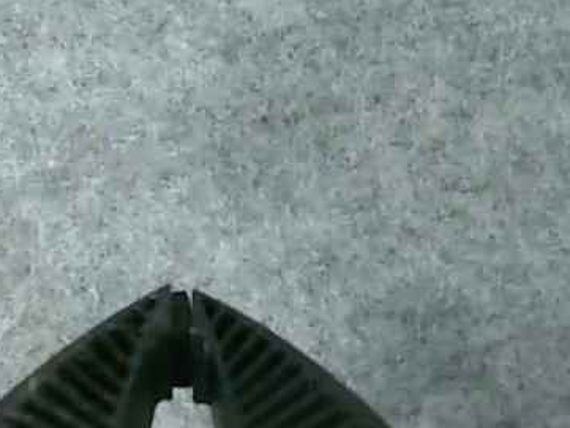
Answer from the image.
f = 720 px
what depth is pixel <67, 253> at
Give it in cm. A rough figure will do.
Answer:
16 cm.
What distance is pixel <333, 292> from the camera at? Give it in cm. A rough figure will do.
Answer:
16 cm.
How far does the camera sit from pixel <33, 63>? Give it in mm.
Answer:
161 mm.
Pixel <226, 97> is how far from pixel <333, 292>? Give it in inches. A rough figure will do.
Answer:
2 in.
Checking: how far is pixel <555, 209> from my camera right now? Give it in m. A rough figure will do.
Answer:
0.16 m.
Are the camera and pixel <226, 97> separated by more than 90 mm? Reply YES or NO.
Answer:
YES.
